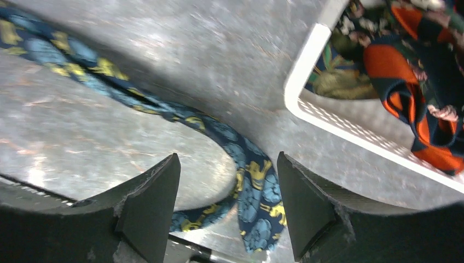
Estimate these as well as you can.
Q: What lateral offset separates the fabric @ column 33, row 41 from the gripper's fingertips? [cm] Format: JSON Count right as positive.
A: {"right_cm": -21.0}
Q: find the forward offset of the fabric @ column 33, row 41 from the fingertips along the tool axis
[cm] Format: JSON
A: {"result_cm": 15.2}
